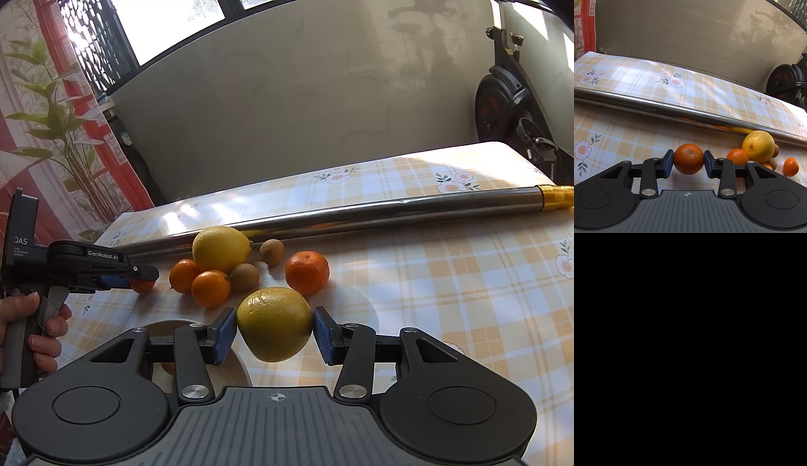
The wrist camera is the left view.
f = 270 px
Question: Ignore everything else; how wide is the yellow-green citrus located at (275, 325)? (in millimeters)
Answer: 37 millimeters

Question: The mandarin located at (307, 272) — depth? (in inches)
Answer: 8.8 inches

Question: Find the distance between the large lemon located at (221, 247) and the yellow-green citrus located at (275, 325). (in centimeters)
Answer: 15.9 centimeters

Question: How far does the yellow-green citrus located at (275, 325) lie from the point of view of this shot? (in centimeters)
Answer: 12.2 centimeters

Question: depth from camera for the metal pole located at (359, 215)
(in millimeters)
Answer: 264 millimeters

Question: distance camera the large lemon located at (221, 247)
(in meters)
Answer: 0.267 meters

